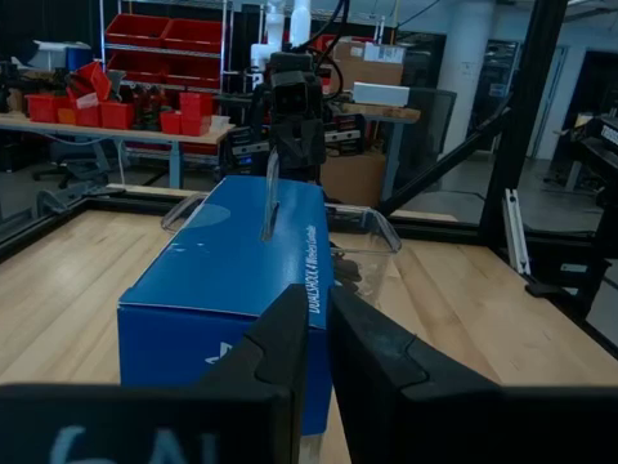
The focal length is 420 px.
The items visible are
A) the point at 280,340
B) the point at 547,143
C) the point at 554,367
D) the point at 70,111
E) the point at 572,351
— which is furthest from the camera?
the point at 547,143

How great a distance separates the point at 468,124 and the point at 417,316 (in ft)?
18.469

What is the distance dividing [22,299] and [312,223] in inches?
15.61

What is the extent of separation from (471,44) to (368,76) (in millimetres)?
3383

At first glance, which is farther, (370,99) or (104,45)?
(104,45)

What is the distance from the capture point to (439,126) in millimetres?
3132

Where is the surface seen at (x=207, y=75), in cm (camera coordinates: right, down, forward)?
(-104.1, -160.3, 422.1)

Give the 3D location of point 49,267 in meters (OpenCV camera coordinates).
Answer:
(-0.333, 0.045, 0.512)

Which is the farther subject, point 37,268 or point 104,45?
point 104,45

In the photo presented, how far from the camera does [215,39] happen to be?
420.7cm

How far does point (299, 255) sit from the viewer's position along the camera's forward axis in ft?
0.577

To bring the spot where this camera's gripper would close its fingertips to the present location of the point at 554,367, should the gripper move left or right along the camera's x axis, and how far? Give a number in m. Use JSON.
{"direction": "right", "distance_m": 0.248}

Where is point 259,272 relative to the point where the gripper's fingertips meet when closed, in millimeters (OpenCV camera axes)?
(-23, -5, 47)

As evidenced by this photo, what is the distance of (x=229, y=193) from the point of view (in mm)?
247

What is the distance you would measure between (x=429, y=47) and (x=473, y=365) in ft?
17.775

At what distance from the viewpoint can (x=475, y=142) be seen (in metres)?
0.720

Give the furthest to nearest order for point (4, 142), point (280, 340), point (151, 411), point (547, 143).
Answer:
point (547, 143) → point (4, 142) → point (280, 340) → point (151, 411)

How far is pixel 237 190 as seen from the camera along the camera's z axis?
10.13 inches

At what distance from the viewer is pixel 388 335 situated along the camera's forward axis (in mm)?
77

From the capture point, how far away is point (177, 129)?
2.145 m

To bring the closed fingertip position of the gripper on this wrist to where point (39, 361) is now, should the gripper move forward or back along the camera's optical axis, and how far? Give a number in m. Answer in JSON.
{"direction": "forward", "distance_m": 0.242}

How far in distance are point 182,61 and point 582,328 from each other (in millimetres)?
4397

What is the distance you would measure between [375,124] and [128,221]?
82.62 inches

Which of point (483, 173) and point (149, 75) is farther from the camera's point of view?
point (483, 173)

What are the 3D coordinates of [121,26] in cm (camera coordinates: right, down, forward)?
(-192.9, -211.3, 416.6)

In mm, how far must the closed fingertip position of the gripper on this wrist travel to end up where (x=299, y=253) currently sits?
70

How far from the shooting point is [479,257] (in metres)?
0.722
